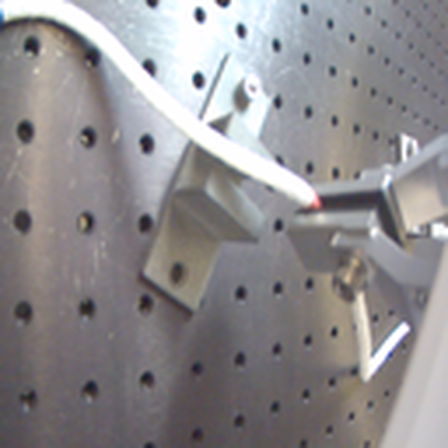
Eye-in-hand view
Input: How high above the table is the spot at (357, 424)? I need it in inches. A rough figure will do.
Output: Roughly 0 in
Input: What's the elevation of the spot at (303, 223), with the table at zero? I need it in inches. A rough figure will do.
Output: Roughly 2 in
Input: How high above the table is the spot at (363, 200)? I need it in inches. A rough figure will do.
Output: Roughly 3 in
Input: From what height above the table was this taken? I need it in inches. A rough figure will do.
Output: Roughly 5 in
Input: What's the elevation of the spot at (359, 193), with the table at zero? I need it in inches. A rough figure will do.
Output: Roughly 3 in
